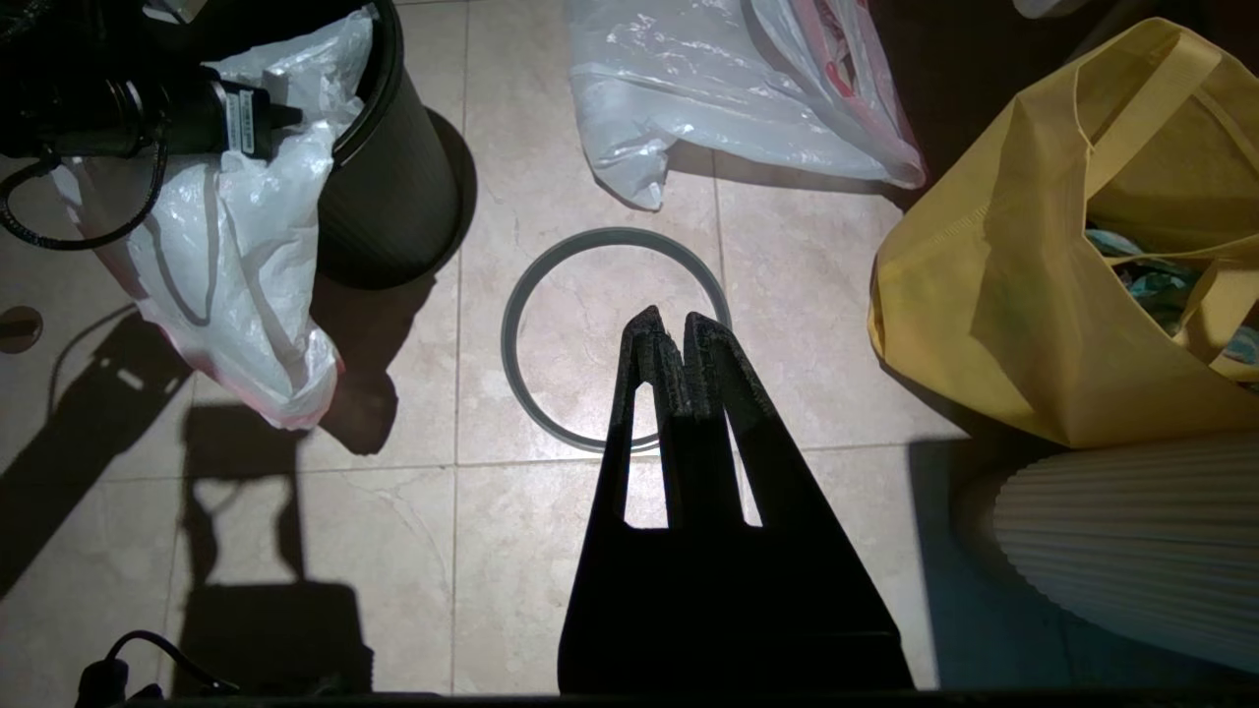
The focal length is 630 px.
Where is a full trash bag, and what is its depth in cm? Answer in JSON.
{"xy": [689, 99], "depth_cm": 69.0}
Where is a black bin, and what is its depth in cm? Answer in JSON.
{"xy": [393, 186], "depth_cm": 56.0}
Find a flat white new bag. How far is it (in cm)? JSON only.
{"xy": [256, 256], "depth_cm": 44.6}
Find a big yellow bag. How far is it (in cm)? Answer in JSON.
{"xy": [1002, 265], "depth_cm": 51.1}
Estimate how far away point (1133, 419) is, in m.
0.448
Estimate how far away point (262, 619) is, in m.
0.637
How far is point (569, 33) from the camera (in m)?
0.727
